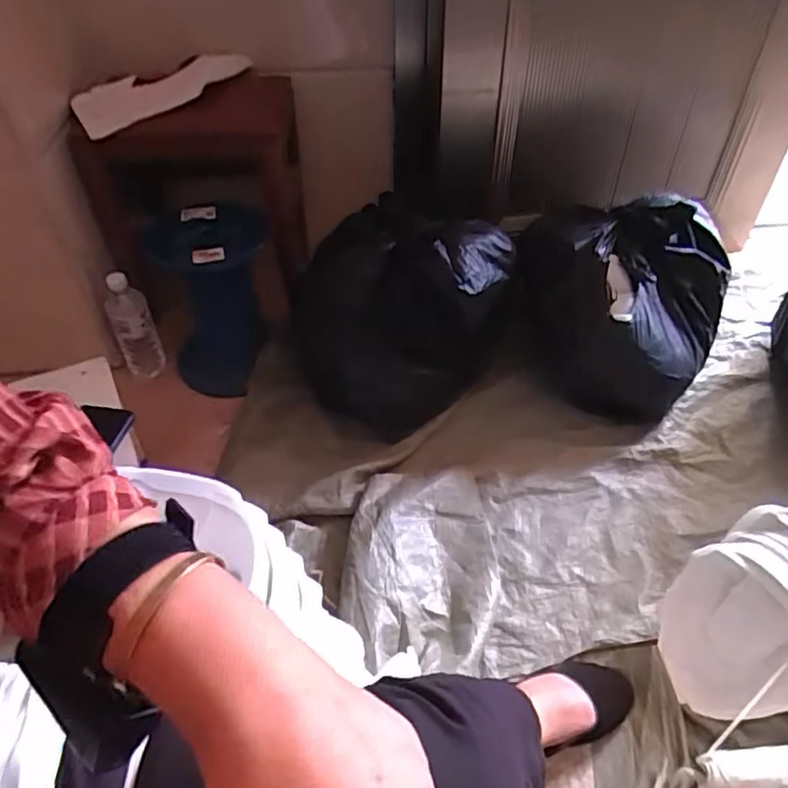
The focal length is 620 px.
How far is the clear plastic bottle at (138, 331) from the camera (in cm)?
107.2
